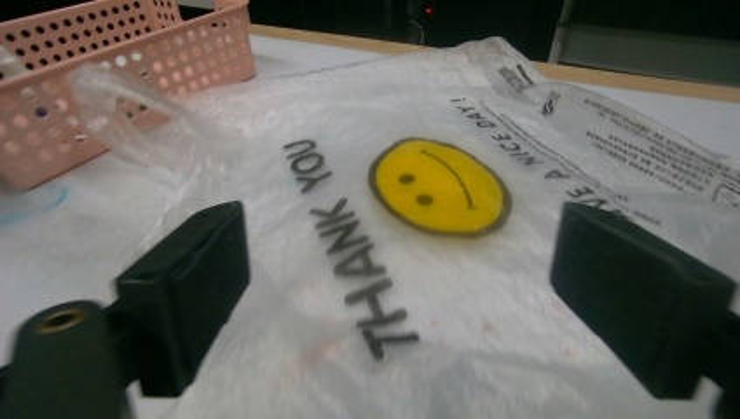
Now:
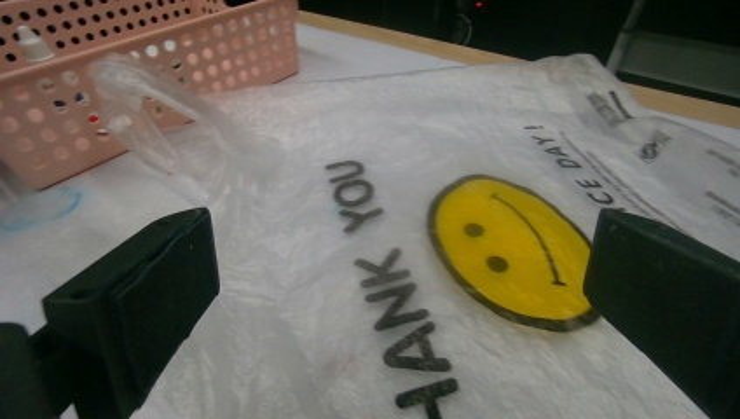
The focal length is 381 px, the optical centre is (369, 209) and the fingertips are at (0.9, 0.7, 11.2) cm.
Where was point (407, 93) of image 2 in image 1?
[350, 81]
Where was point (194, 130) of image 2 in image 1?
[165, 128]
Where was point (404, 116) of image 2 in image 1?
[348, 100]
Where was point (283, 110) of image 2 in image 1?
[243, 105]
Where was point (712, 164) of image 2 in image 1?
[588, 110]
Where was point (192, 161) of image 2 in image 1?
[165, 154]
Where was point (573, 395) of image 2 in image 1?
[478, 277]
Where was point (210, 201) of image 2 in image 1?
[184, 180]
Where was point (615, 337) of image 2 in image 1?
[512, 237]
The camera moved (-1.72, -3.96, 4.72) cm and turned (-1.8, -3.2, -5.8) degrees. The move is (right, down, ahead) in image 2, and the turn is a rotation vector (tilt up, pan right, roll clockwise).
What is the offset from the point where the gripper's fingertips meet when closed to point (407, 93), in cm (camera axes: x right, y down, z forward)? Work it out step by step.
Same point in image 1: (350, 81)
Lens distortion: small
Corrected for the turn = (350, 81) rotated by (1.8, 3.2, 5.8) degrees = (385, 67)
Parallax in y = 67 - 93 = -26 px
Pixels from centre = 67 - 209 = -142 px
Depth = (focal length * move down - pixels from centre * move ahead) / parallax = (381 * (-3.96) - (-142) * 4.72) / (-26) = (-1508.76 - (-670.24)) / (-26) = -838.52 / (-26) = 32.3 cm
Right of the camera = (x - centre x) * depth / focal length = (407 - 369) * 32.3 / 381 = 3.2 cm
Down from the camera = (y - centre y) * depth / focal length = (93 - 209) * 32.3 / 381 = -9.8 cm
Offset = (right, down, depth) - fingertips = (3.2, -9.8, 32.3) - (0.9, 0.7, 11.2) = (2.3, -10.5, 21.1) cm
Between the fingers? no
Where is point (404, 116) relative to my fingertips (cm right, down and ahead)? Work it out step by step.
Same point in image 1: (348, 100)
Lens distortion: small
Corrected for the turn = (348, 100) rotated by (1.8, 3.2, 5.8) degrees = (381, 87)
Parallax in y = 87 - 116 = -29 px
Pixels from centre = 87 - 209 = -122 px
Depth = (focal length * move down - pixels from centre * move ahead) / parallax = (381 * (-3.96) - (-122) * 4.72) / (-29) = (-1508.76 - (-575.84)) / (-29) = -932.92 / (-29) = 32.2 cm
Right of the camera = (x - centre x) * depth / focal length = (404 - 369) * 32.2 / 381 = 3.0 cm
Down from the camera = (y - centre y) * depth / focal length = (116 - 209) * 32.2 / 381 = -7.9 cm
Offset = (right, down, depth) - fingertips = (3.0, -7.9, 32.2) - (0.9, 0.7, 11.2) = (2.1, -8.6, 21.0) cm
Between the fingers? no
